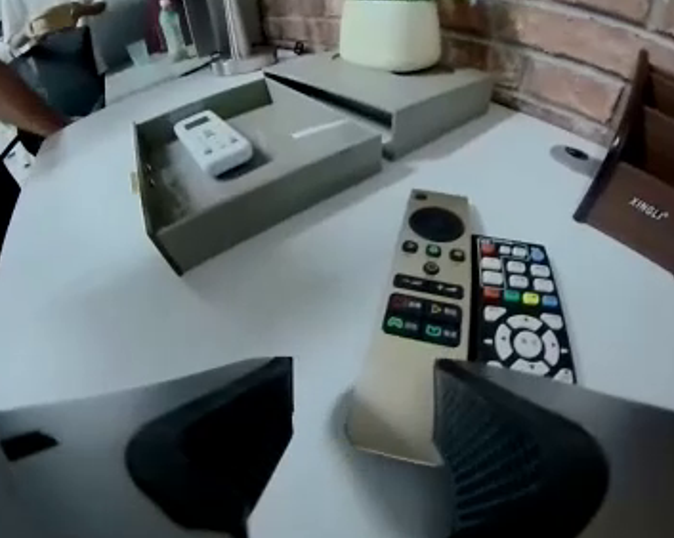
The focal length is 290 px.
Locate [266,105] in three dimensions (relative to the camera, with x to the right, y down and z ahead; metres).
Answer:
(-0.098, -0.214, 0.345)

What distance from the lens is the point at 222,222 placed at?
6.92 inches

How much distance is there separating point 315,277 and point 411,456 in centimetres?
10.7

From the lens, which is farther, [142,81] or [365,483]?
[142,81]

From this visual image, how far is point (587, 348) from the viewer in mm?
128

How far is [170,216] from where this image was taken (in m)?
0.219

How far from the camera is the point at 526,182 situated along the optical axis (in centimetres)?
21.6

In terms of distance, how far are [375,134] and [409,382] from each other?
0.176 meters

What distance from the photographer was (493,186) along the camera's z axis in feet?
0.706

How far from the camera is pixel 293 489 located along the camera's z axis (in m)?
0.111

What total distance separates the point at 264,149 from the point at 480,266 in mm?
226

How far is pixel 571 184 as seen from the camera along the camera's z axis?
210 millimetres

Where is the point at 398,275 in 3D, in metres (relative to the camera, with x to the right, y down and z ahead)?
(0.029, 0.003, 0.135)

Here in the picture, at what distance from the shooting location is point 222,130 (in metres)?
0.261

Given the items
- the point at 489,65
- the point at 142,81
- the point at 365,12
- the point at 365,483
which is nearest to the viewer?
the point at 365,483

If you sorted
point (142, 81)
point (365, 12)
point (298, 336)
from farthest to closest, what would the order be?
1. point (142, 81)
2. point (365, 12)
3. point (298, 336)

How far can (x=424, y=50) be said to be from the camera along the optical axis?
0.845 ft

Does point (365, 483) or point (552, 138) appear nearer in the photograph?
point (365, 483)

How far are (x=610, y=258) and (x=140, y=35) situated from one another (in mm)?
2023

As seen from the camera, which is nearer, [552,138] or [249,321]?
[249,321]

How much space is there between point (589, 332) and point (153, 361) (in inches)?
9.58

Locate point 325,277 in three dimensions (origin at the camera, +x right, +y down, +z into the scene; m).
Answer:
(-0.007, 0.005, 0.175)

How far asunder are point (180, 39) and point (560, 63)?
108.8 cm
